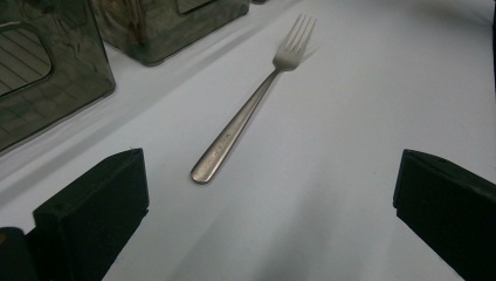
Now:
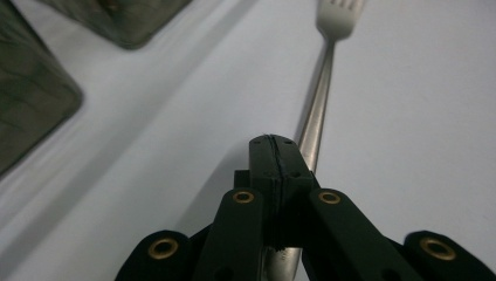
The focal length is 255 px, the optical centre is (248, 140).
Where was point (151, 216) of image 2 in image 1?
[145, 151]
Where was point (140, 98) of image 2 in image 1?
[150, 91]
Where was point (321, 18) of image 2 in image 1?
[276, 57]
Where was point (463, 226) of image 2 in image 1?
[356, 177]
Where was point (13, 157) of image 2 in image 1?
[70, 110]
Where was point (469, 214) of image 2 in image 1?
[361, 171]
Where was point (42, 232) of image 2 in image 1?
[77, 152]
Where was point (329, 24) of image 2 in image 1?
[280, 61]
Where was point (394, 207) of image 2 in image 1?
[308, 162]
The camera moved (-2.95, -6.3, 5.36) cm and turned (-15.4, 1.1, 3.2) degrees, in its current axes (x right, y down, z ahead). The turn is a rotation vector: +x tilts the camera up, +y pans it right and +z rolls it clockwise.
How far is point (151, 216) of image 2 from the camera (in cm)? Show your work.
Match in image 1: (145, 151)
Lens distortion: small
Corrected for the turn = (145, 151) rotated by (15.4, -1.1, -3.2) degrees = (136, 87)
Parallax in y = 87 - 216 = -129 px
Pixels from centre = 87 - 140 = -53 px
Depth = (focal length · move down - pixels from centre · move ahead) / parallax = (255 · (-6.3) - (-53) · 5.36) / (-129) = (-1606.5 - (-284.08)) / (-129) = -1322.42 / (-129) = 10.3 cm
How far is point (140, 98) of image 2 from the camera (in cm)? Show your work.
Match in image 1: (150, 91)
Lens distortion: small
Corrected for the turn = (150, 91) rotated by (15.4, -1.1, -3.2) degrees = (130, 20)
Parallax in y = 20 - 98 = -78 px
Pixels from centre = 20 - 140 = -120 px
Depth = (focal length · move down - pixels from centre · move ahead) / parallax = (255 · (-6.3) - (-120) · 5.36) / (-78) = (-1606.5 - (-643.2)) / (-78) = -963.3 / (-78) = 12.3 cm
